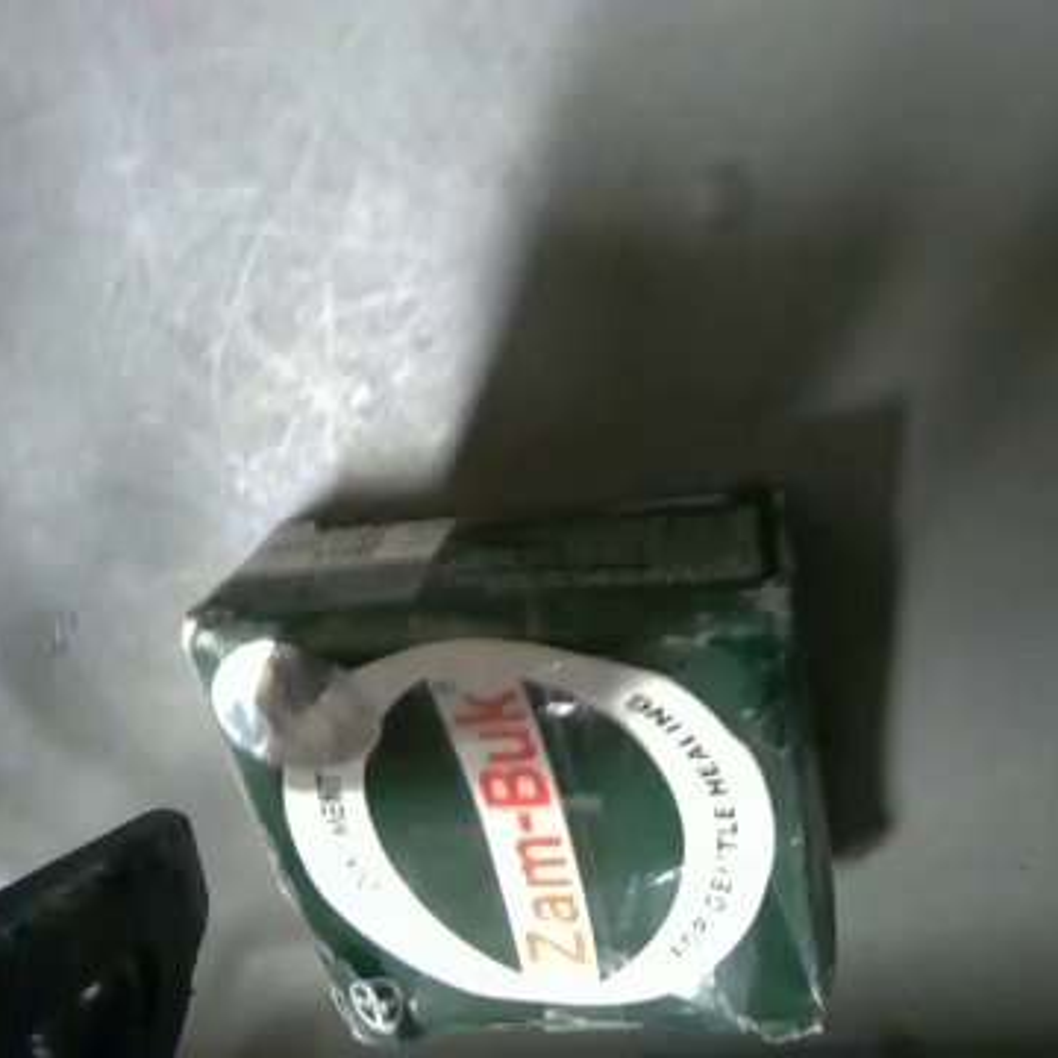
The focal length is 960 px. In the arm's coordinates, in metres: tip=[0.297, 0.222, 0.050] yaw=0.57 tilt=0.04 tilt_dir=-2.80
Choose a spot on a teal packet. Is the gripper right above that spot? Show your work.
Teal packet: pixel (556, 865)
Spot straight below the gripper: (643, 828)
Error right in the picture ≈ -0.010 m
Error up in the picture ≈ -0.006 m
Picture right, in the arm's axes = (cos(yaw), sin(yaw)) = (cos(0.57), sin(0.57)) = (0.842, 0.540)
Picture up, in the arm's axes = (-sin(yaw), cos(yaw)) = (-0.540, 0.842)
Move = error right * picture right + error up * picture up = -0.010 * (0.842, 0.540) + (-0.006) * (-0.540, 0.842) = (-0.005, -0.010) m
Target = tip + move = (0.297, 0.222) + (-0.005, -0.010) = (0.292, 0.212) m
Length of the move = sqrt((-0.005)^2 + (-0.010)^2) = 0.011 m
Lined up (within 0.02 m)? 0.011 < 0.02, so yes
